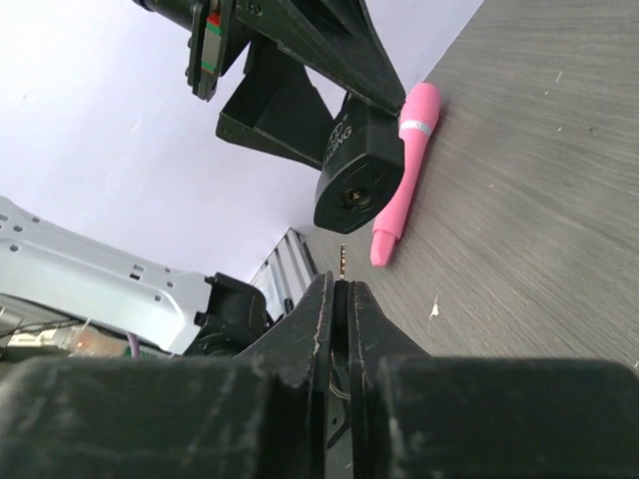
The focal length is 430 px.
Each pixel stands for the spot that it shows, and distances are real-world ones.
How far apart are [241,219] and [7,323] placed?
1.285ft

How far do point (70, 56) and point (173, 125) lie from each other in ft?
0.479

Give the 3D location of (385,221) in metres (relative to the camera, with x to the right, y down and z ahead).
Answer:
(0.072, -0.020, 0.462)

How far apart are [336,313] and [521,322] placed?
0.747 ft

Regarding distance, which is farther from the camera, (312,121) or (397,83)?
(312,121)

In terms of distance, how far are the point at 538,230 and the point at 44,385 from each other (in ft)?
1.142

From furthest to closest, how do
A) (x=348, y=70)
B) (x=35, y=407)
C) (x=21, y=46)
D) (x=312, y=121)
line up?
1. (x=21, y=46)
2. (x=312, y=121)
3. (x=348, y=70)
4. (x=35, y=407)

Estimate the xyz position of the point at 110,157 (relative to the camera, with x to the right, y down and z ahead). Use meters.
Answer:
(-0.301, -0.119, 0.645)

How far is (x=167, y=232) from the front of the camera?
715mm

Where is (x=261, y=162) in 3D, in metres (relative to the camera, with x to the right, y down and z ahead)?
(-0.091, -0.123, 0.693)

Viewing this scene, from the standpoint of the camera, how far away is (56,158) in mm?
632

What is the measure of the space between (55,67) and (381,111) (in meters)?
0.565

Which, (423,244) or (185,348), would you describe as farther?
(423,244)

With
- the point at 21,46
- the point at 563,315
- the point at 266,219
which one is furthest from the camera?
the point at 266,219

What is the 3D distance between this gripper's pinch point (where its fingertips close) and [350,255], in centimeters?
39.5

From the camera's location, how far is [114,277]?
0.370 metres

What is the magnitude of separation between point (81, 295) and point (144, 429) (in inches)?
14.94

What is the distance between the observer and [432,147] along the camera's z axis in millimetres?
506

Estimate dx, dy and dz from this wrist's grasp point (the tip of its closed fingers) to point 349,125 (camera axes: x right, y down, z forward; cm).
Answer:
(0.6, -6.9, 4.4)

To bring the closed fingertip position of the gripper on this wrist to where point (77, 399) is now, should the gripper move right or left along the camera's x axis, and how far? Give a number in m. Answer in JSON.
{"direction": "left", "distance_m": 0.026}

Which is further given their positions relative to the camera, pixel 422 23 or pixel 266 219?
pixel 266 219

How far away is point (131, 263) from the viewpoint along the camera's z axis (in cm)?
38.8

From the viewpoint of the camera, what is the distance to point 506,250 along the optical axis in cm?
34.0

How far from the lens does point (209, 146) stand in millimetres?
666

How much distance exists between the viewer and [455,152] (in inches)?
18.25

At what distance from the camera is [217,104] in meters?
0.642

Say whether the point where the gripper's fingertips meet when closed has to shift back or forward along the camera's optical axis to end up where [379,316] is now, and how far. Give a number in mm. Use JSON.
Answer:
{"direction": "back", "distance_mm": 43}
